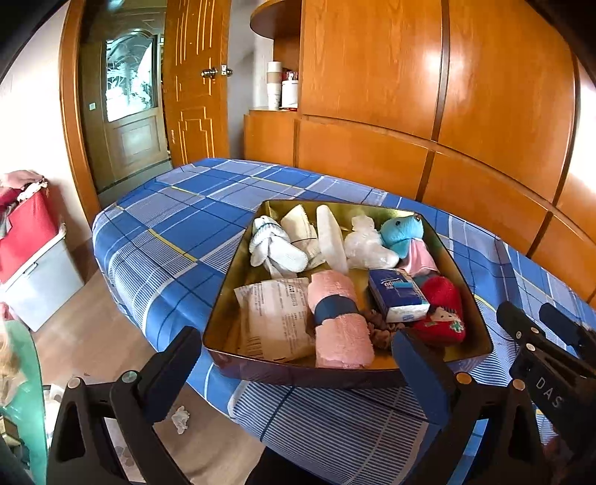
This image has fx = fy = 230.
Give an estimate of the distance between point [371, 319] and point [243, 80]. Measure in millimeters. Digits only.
1399
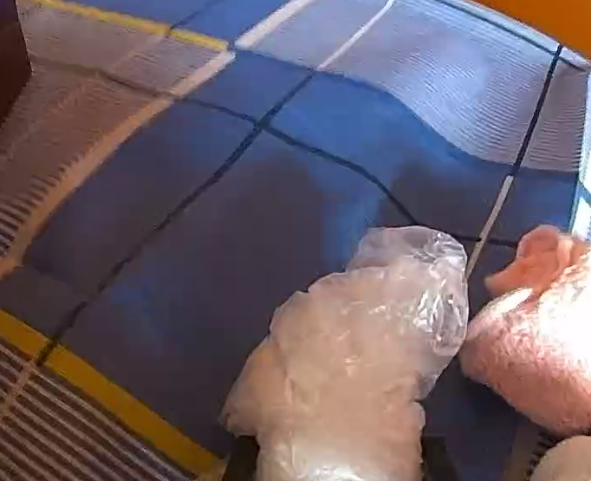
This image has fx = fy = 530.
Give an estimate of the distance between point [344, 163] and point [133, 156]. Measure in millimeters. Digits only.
76
